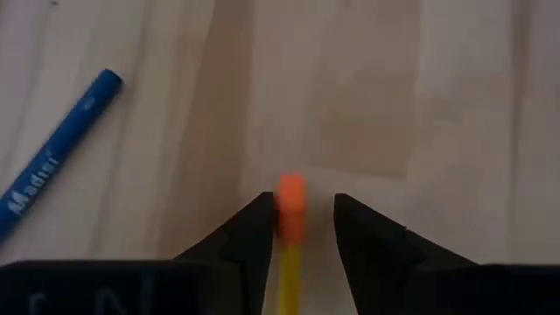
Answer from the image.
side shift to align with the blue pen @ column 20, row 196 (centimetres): 10.2 left
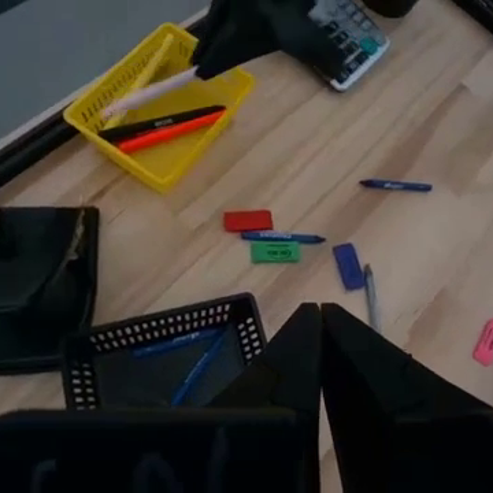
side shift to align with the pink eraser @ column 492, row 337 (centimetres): 21.0 right
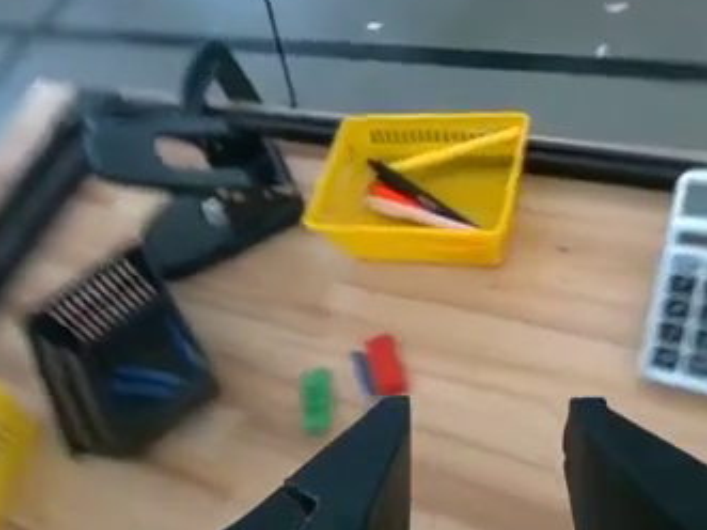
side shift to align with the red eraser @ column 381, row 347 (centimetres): 4.6 left
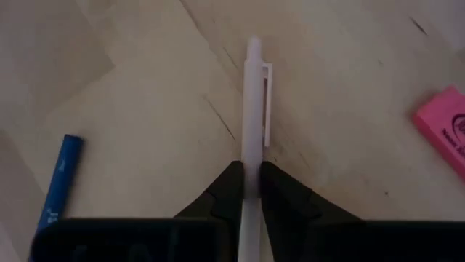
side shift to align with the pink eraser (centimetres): 7.3 right
